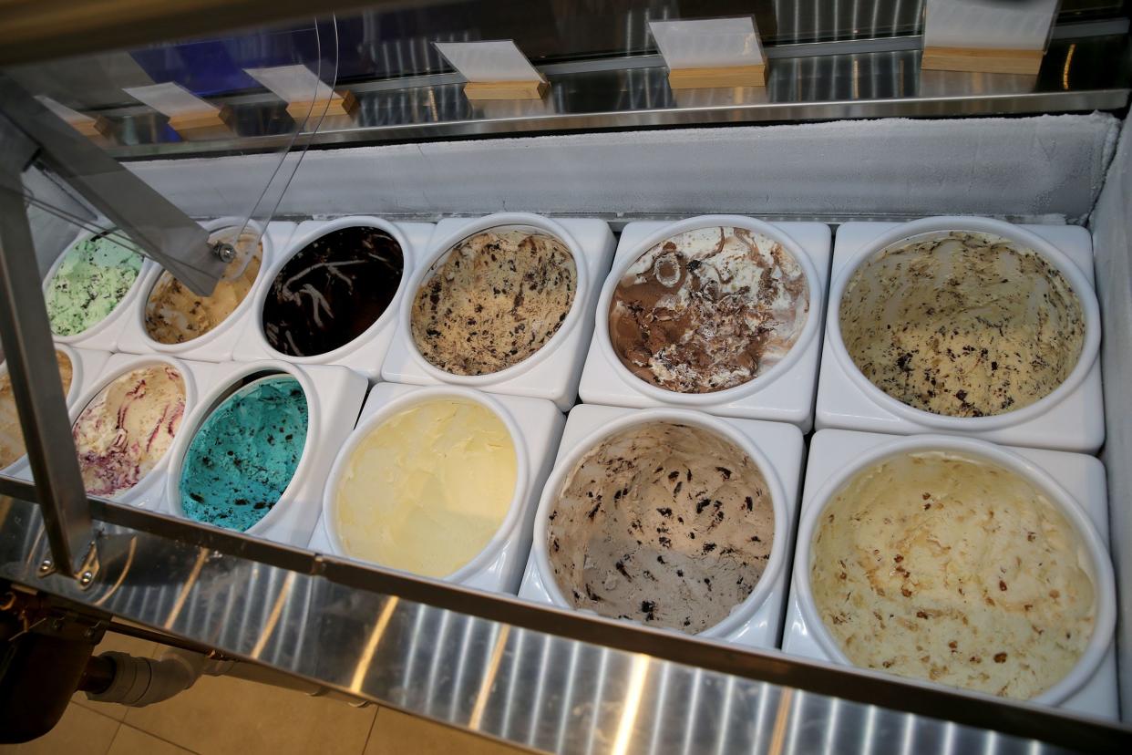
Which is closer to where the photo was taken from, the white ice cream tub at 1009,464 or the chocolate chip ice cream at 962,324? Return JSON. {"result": "white ice cream tub"}
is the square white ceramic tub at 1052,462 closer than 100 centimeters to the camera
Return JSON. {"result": true}
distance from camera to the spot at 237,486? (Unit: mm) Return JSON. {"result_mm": 1065}
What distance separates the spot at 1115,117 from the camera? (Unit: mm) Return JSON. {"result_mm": 779}
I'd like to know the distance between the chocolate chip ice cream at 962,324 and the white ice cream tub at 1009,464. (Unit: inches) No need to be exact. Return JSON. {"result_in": 9}
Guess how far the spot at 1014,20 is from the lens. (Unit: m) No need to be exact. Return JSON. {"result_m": 0.76}
